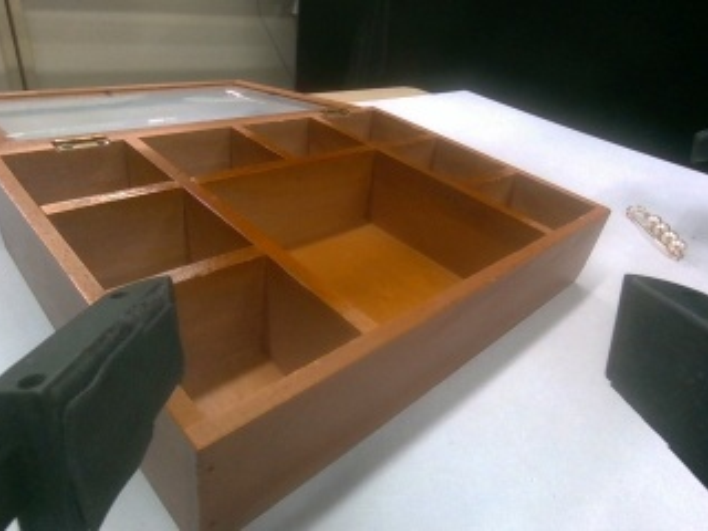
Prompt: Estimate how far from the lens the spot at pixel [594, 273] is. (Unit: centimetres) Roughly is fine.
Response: Somewhere near 32 centimetres.

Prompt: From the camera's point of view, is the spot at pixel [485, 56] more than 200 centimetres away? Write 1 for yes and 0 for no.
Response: 0

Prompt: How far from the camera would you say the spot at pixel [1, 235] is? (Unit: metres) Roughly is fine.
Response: The camera is 0.25 metres from the spot at pixel [1, 235].

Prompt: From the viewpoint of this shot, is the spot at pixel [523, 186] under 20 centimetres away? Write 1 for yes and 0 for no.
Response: 0

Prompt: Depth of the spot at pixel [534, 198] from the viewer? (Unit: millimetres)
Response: Maybe 300 millimetres.

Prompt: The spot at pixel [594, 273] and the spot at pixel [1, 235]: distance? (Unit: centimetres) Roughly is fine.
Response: Just about 35 centimetres.

